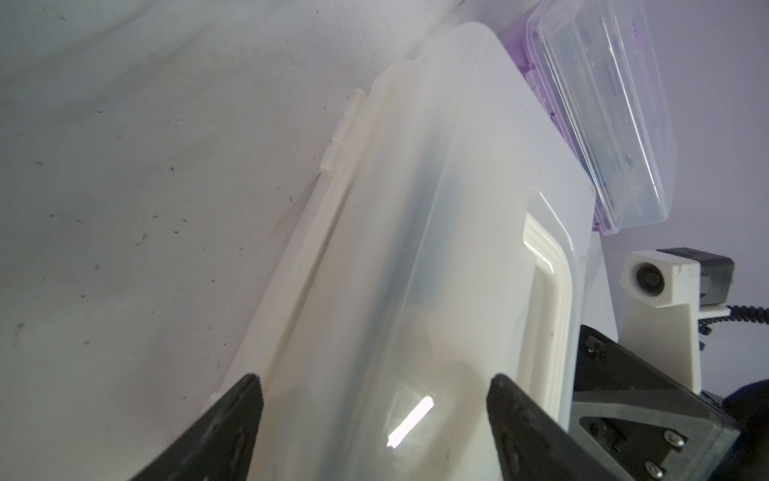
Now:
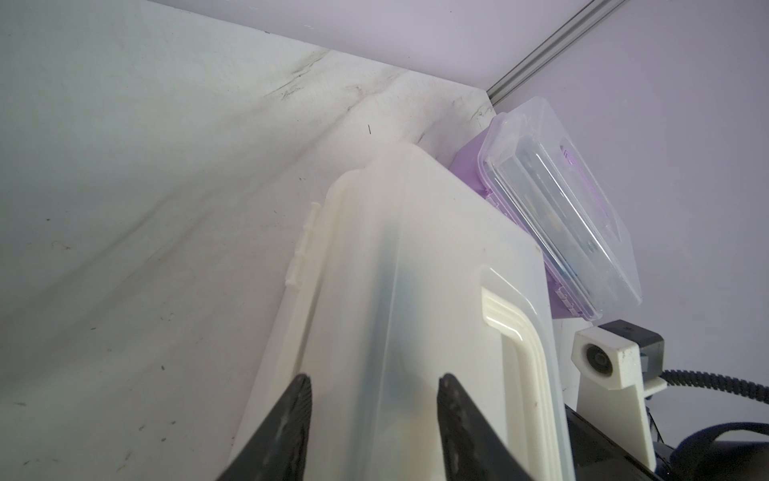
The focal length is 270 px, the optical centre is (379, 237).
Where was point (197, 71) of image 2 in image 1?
out of view
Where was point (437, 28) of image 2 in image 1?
out of view
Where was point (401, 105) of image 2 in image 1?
out of view
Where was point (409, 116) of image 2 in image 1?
out of view
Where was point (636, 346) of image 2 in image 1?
moved
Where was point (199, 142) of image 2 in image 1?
out of view
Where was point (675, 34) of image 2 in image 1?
out of view
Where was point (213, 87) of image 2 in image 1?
out of view
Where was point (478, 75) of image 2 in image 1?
out of view
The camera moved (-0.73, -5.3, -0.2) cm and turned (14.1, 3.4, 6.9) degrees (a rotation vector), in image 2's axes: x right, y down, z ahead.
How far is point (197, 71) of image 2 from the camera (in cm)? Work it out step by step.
In image 1: out of view, so can't triangulate
Depth by eye: about 20.3 cm
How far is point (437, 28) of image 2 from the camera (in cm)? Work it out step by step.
In image 1: out of view, so can't triangulate
Depth by eye: about 39.0 cm
